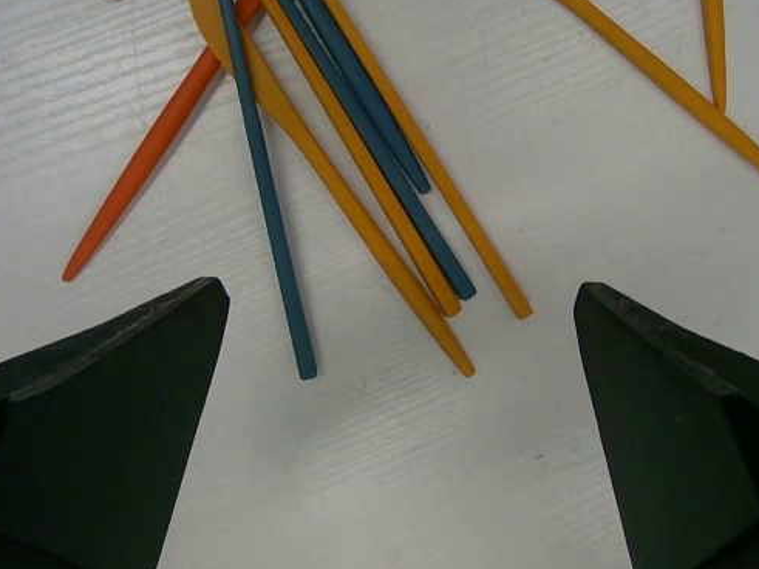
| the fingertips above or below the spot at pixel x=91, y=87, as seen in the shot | below |
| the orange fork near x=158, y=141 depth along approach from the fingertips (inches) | 3 |
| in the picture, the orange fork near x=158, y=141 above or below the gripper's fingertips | above |
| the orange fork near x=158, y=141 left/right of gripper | left |
